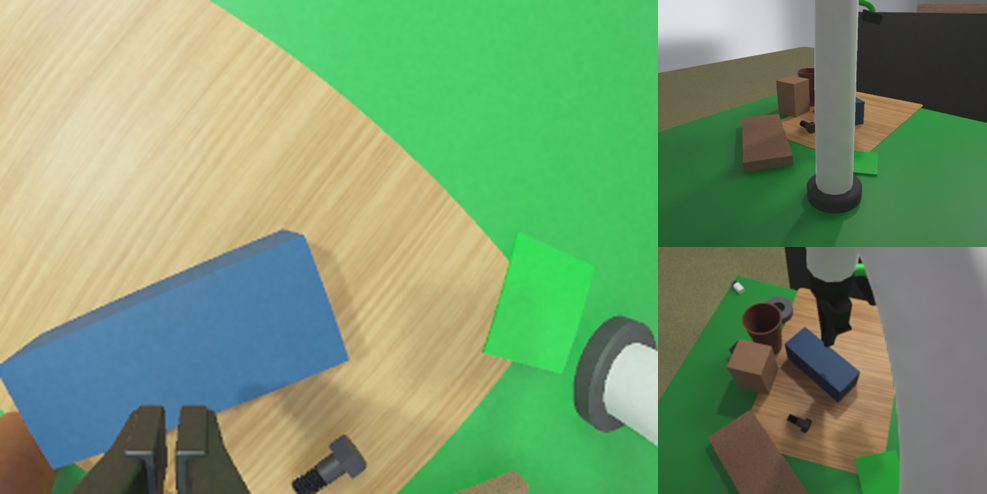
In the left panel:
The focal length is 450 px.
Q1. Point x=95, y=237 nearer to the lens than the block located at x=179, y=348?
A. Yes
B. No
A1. B

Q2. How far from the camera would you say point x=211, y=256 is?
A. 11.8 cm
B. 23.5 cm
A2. B

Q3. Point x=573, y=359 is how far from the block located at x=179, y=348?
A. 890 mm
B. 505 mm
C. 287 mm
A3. C

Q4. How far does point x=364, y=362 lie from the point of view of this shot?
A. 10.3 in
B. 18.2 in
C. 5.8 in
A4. A

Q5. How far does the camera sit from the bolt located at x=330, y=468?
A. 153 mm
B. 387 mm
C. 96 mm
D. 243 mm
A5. D

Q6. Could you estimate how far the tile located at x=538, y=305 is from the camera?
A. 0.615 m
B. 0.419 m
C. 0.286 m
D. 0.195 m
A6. C

